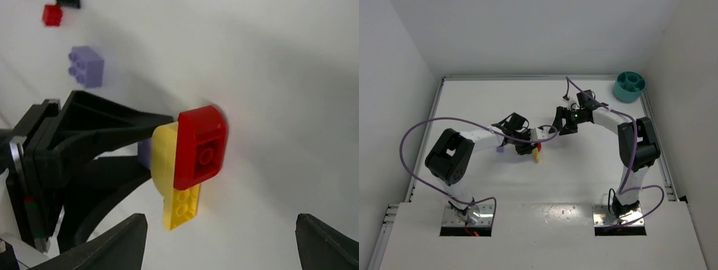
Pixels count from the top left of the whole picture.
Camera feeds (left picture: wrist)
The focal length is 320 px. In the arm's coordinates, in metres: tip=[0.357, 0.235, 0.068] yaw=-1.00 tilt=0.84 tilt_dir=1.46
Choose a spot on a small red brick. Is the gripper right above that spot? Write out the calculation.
Small red brick: at (51, 15)
Going straight down, the gripper lands at: (302, 173)
Error right in the image ≈ -0.310 m
Error up in the image ≈ 0.116 m
Image right, in the arm's axes = (cos(yaw), sin(yaw)) = (cos(-1.00), sin(-1.00)) = (0.540, -0.841)
Image up, in the arm's axes = (-sin(yaw), cos(yaw)) = (0.841, 0.540)
Move = error right · image right + error up · image up = -0.310 · (0.540, -0.841) + 0.116 · (0.841, 0.540) = (-0.070, 0.323) m
Target = tip + move = (0.357, 0.235) + (-0.070, 0.323) = (0.287, 0.558) m
Length of the move = √((-0.070)² + 0.323²) = 0.330 m
Lined up (within 0.02 m)? 0.330 ≥ 0.02, so no
